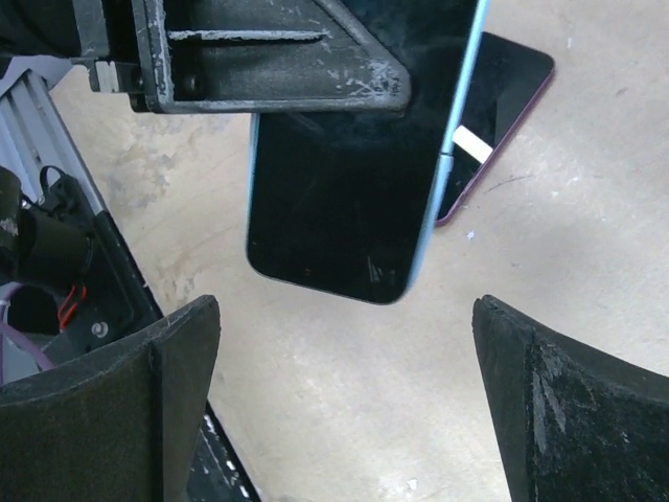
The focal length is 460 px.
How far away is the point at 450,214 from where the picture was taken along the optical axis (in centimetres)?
30.9

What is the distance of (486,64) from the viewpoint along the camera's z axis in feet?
1.074

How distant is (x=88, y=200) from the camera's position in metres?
0.465

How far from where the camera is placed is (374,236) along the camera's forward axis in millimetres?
179

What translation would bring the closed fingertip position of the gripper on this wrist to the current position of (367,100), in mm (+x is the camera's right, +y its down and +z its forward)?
(7, -68, 4)

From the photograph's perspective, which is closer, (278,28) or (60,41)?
(278,28)

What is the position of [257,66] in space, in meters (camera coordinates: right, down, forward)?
(-0.026, -0.062, 0.155)

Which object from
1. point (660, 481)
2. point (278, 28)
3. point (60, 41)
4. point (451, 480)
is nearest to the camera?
point (660, 481)

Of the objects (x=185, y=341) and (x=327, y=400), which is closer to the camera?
(x=185, y=341)

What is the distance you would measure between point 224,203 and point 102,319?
14.7cm

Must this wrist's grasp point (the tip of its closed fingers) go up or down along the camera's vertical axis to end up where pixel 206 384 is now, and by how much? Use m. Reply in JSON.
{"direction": "down", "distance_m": 0.022}

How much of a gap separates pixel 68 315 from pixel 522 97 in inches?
16.45

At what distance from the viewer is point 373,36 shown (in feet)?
0.488

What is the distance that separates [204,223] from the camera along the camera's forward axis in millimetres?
401

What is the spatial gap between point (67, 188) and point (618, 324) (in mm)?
495

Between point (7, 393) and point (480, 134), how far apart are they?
0.304 meters

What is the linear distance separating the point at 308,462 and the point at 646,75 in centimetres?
34.2

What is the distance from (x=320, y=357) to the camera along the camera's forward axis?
32.5 centimetres

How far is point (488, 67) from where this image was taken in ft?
1.070

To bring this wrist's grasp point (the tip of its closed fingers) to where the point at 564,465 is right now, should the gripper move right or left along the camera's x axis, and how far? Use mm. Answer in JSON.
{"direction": "right", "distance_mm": 40}

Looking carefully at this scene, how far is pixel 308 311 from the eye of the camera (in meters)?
0.338

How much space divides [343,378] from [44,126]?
1.527 ft

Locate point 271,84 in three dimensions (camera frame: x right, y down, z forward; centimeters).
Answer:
(-2.1, -5.7, 15.6)

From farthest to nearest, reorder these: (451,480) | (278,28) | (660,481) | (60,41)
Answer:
(451,480) → (60,41) → (278,28) → (660,481)

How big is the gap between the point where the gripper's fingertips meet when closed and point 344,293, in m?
0.041

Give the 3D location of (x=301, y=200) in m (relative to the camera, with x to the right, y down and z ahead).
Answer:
(-0.013, -0.020, 0.181)

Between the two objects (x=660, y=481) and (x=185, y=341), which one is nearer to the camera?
(x=660, y=481)
